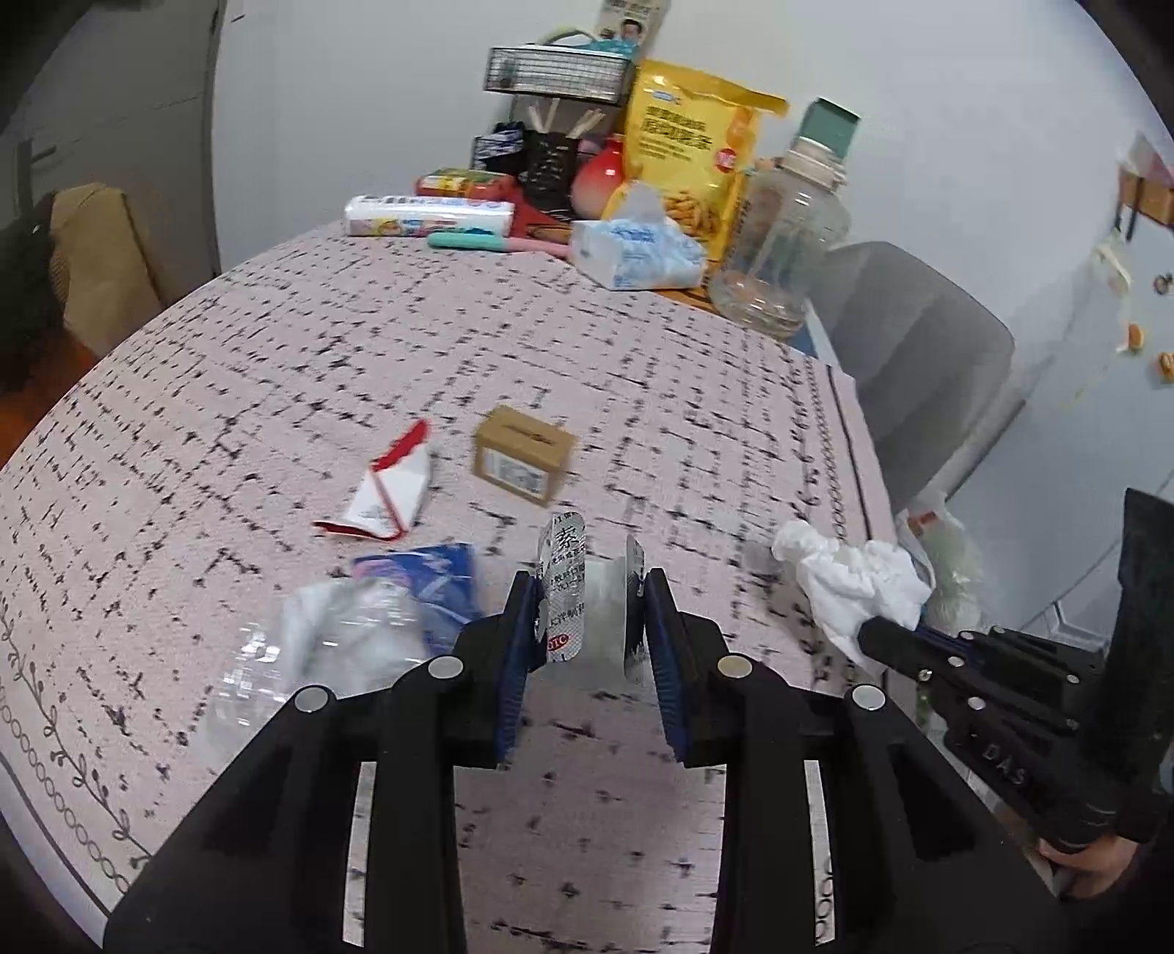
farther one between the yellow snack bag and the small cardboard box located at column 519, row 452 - the yellow snack bag
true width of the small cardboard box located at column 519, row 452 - 1.9 inches
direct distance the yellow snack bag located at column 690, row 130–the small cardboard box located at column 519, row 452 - 21.6 inches
